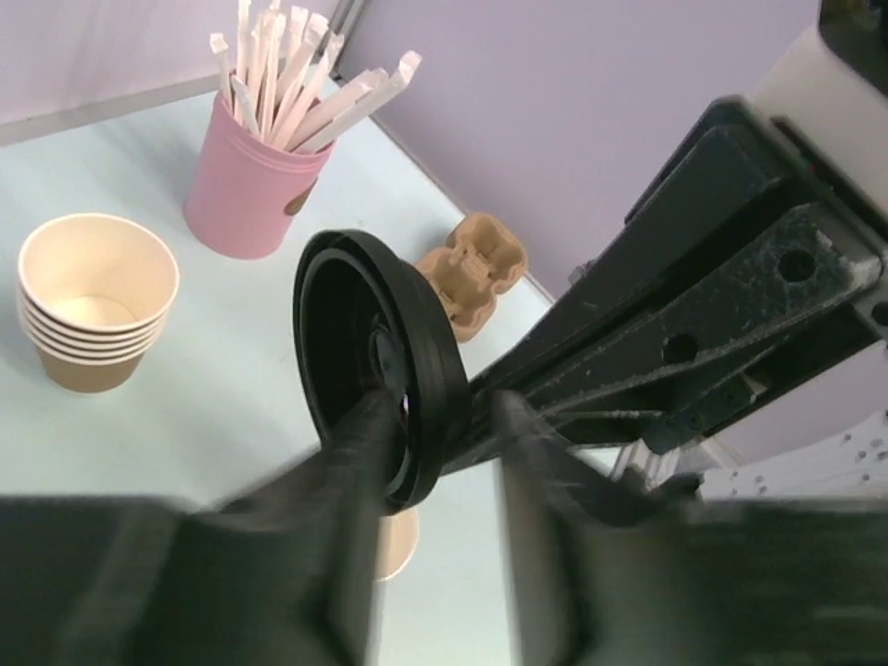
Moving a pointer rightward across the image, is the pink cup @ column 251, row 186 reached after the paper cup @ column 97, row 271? yes
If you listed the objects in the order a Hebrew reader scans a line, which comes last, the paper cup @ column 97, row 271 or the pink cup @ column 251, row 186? the paper cup
